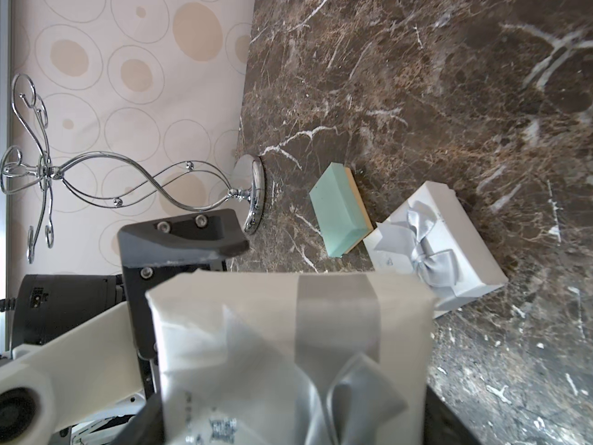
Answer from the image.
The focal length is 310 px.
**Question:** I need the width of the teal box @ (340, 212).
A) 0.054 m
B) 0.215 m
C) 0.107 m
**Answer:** A

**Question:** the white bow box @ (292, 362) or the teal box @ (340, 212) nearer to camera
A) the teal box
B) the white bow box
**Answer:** B

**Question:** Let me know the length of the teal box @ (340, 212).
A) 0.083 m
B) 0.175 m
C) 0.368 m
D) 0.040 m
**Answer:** A

